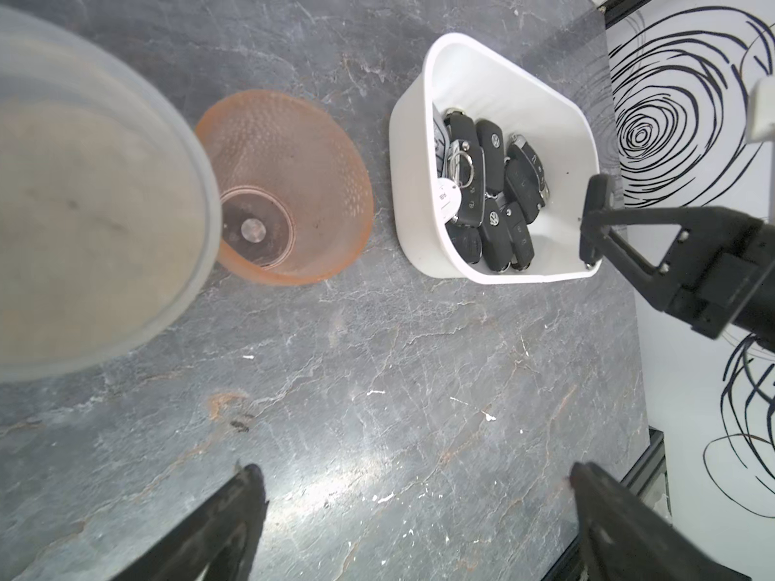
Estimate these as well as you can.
- pre-approach gripper alignment for the translucent orange plastic cup seen at (283, 187): Left 3.1 inches, up 2.1 inches.
